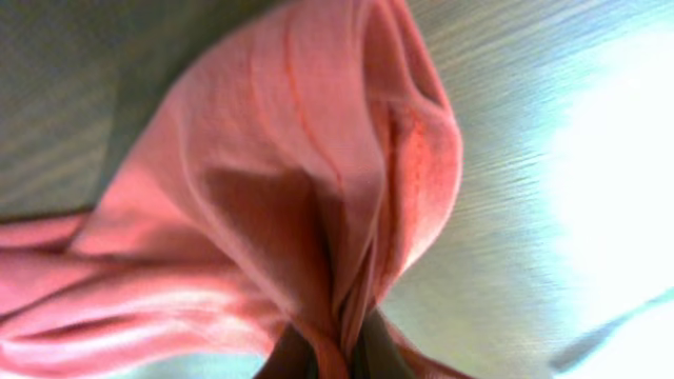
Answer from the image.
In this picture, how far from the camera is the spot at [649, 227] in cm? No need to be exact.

12 cm

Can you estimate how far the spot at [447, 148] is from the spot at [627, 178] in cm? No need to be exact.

6 cm

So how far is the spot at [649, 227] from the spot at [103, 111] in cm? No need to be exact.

22 cm

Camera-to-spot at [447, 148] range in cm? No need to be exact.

12 cm

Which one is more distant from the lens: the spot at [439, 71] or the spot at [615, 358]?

the spot at [615, 358]

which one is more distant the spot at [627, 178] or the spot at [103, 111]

the spot at [103, 111]

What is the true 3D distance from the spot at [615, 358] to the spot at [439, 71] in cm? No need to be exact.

16 cm

